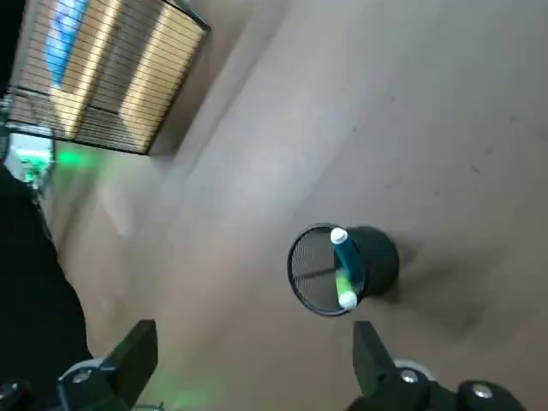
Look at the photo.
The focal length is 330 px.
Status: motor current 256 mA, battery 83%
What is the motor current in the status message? The motor current is 256 mA.
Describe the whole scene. A black mesh cup lies on its side on a pale, slightly scuffed surface, with two white-ended markers at its opening. A dark wire basket holding tan and blue items is at the upper left, with a green glow near it. Black gripper fingers show along the bottom edge.
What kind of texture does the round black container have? It has a fine mesh texture.
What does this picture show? It shows a gripper's view of a pale surface with a black mesh cup holding markers and a wire basket in the corner.
how far away is the pen holder @ x=377, y=261 from the camera in this shot Approx. 334 millimeters
